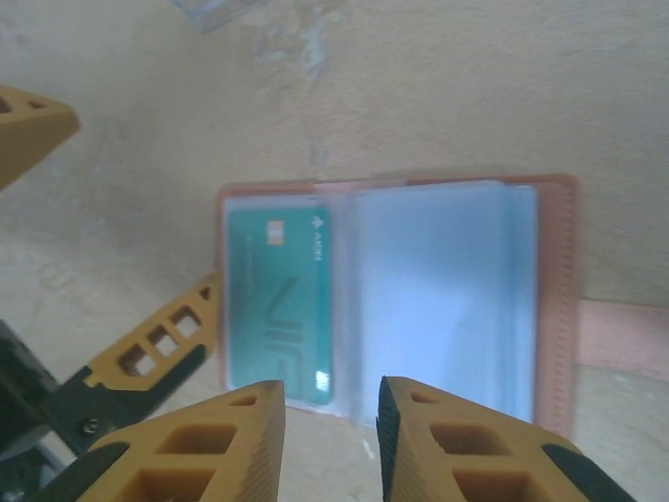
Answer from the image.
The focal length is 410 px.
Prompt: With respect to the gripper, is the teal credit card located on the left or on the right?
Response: left

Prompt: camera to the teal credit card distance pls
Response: around 188 mm

